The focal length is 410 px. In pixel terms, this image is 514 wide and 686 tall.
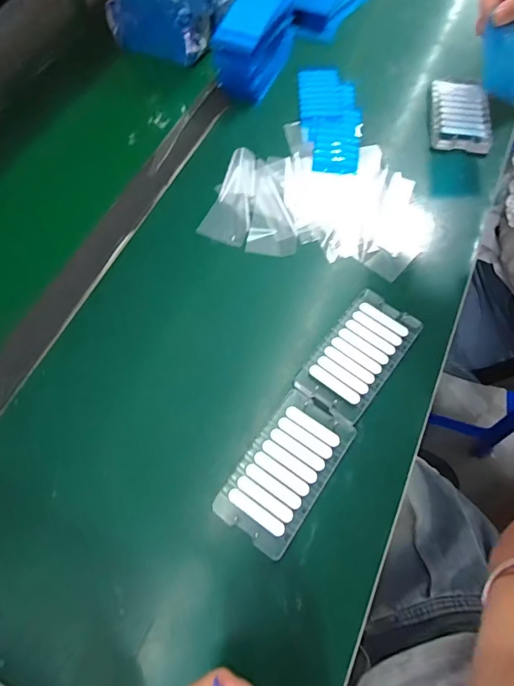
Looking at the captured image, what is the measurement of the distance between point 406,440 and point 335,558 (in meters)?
0.113

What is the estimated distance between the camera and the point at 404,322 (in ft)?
1.312

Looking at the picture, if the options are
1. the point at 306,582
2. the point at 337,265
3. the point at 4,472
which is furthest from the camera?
the point at 337,265

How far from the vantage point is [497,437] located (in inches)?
34.88

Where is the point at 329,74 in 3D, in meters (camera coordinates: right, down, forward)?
(0.097, -0.356, 0.551)

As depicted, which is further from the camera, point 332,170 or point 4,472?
point 332,170

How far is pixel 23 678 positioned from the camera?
296mm

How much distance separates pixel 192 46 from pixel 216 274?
0.344 metres

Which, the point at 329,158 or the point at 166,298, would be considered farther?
the point at 329,158

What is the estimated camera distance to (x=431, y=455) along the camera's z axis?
3.229 ft

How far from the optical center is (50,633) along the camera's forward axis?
0.318 metres

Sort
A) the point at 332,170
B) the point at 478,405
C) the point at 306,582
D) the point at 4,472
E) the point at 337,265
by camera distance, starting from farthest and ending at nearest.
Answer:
the point at 478,405, the point at 332,170, the point at 337,265, the point at 4,472, the point at 306,582

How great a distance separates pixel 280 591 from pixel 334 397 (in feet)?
0.525

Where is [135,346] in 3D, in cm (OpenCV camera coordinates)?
(-12.6, 0.4, 42.7)

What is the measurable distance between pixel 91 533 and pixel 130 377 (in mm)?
145

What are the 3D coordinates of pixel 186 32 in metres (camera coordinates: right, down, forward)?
(-0.092, -0.407, 0.544)

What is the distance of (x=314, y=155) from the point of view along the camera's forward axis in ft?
1.636

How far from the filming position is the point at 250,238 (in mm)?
450

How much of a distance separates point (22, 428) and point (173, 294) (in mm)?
190

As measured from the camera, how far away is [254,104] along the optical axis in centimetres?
53.7

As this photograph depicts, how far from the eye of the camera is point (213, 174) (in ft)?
1.608

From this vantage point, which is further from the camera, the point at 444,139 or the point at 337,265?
the point at 444,139

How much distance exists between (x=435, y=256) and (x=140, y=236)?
1.048 ft
